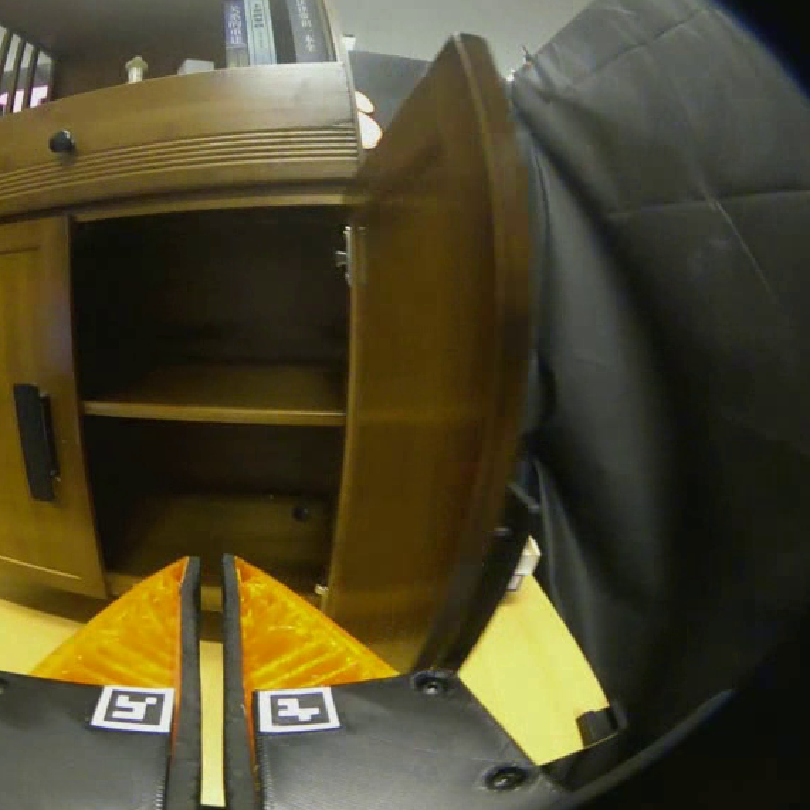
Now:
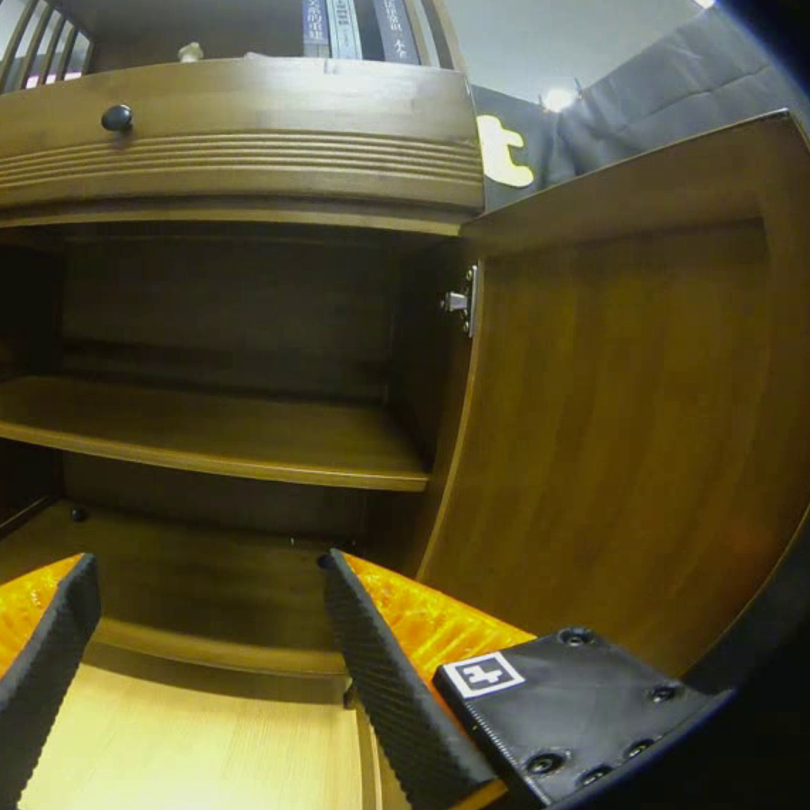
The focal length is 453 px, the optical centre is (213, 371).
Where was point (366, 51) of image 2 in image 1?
[278, 50]
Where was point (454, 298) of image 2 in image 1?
[340, 256]
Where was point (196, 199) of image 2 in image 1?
[128, 200]
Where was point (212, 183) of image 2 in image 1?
[137, 186]
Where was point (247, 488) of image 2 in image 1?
[227, 450]
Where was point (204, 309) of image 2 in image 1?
[172, 291]
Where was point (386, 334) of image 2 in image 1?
[336, 299]
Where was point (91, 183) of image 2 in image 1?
[47, 195]
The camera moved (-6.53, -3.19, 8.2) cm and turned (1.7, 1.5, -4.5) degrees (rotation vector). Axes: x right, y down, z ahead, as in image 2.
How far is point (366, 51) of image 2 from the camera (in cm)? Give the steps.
Match in image 1: (278, 50)
Lens distortion: too large to triangulate
Depth ≈ 38.5 cm
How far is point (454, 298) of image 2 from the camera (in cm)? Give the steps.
Match in image 1: (340, 256)
Lens distortion: too large to triangulate
Depth ≈ 28.5 cm
